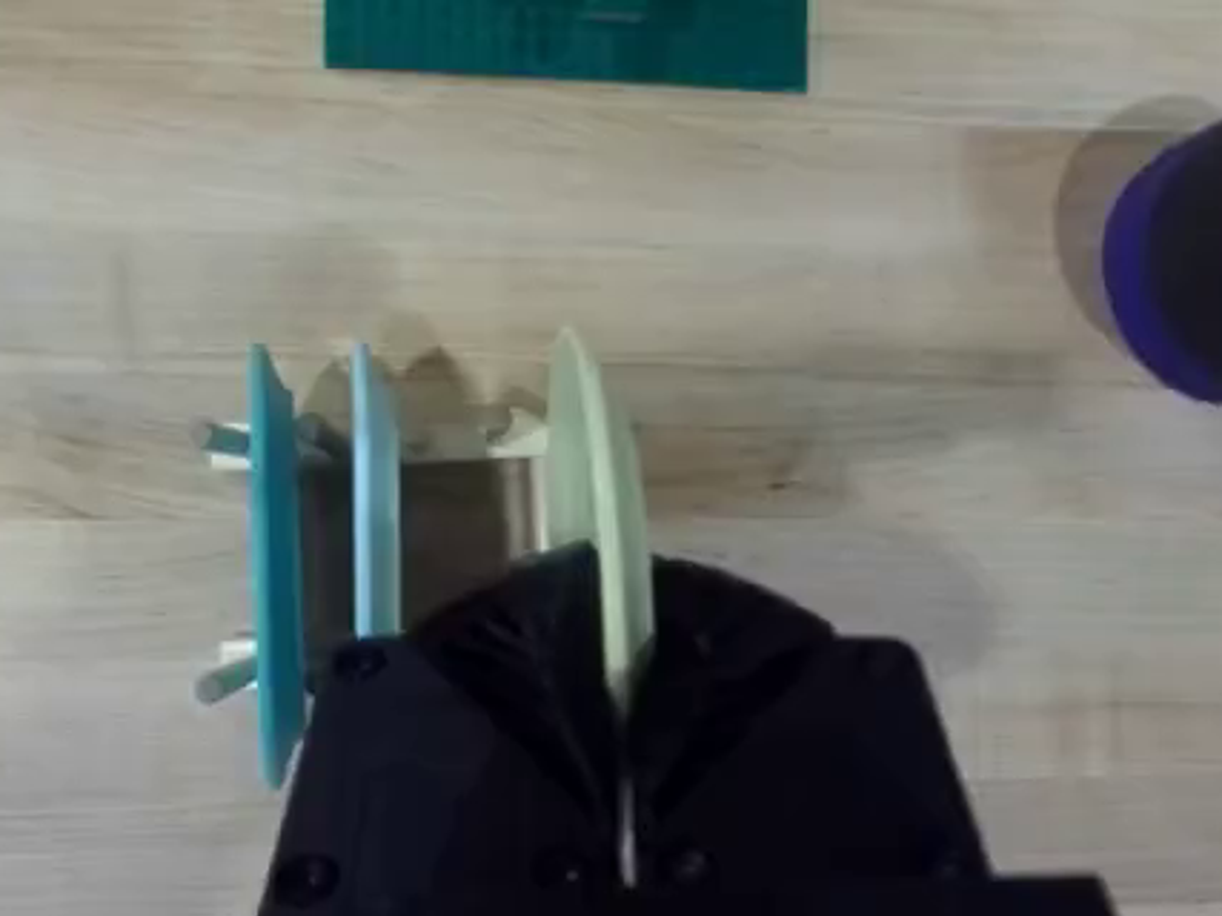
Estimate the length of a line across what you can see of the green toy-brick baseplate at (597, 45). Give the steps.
True span ≈ 16.0 cm
Endpoints: (327, 45), (805, 45)
Span in the image = 805 - 327 = 478 px
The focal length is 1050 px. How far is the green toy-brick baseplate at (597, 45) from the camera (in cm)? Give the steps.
Distance = focal length * true span / span in the image = 1050 * 16.0 / 478 = 35.1 cm
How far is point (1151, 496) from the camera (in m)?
0.374
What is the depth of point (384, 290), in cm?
34.4
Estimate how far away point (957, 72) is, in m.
0.368
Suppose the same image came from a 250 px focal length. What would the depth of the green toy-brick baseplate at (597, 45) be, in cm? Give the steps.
Distance = focal length * true span / span in the image = 250 * 16.0 / 478 = 8.4 cm
